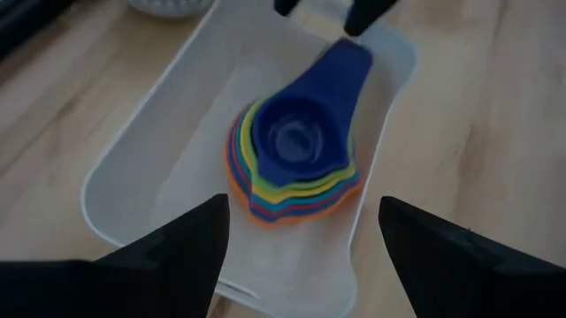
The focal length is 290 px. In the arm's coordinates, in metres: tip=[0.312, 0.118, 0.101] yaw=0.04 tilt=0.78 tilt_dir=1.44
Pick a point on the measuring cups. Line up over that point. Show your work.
Measuring cups: at (296, 155)
Going straight down, the gripper lands at: (274, 249)
Offset right in the image ~ 0.004 m
Offset up in the image ~ 0.045 m
Image right, in the arm's axes = (cos(yaw), sin(yaw)) = (cos(0.04), sin(0.04)) = (0.999, 0.040)
Image up, in the arm's axes = (-sin(yaw), cos(yaw)) = (-0.040, 0.999)
Move = offset right * image right + offset up * image up = 0.004 * (0.999, 0.040) + 0.045 * (-0.040, 0.999) = (0.002, 0.045) m
Target = tip + move = (0.312, 0.118) + (0.002, 0.045) = (0.314, 0.163) m
Length of the move = sqrt(0.002**2 + 0.045**2) = 0.045 m
Lined up before the move (within 0.02 m)? 0.045 >= 0.02, so no
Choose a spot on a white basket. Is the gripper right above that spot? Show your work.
White basket: at (177, 132)
Going straight down, the gripper lands at: (274, 249)
Offset right in the image ~ -0.074 m
Offset up in the image ~ 0.075 m
Image right, in the arm's axes = (cos(yaw), sin(yaw)) = (cos(0.04), sin(0.04)) = (0.999, 0.040)
Image up, in the arm's axes = (-sin(yaw), cos(yaw)) = (-0.040, 0.999)
Move = offset right * image right + offset up * image up = -0.074 * (0.999, 0.040) + 0.075 * (-0.040, 0.999) = (-0.077, 0.072) m
Target = tip + move = (0.312, 0.118) + (-0.077, 0.072) = (0.235, 0.190) m
Length of the move = sqrt((-0.077)**2 + 0.072**2) = 0.105 m
Lined up (within 0.02 m)? 0.105 >= 0.02, so no
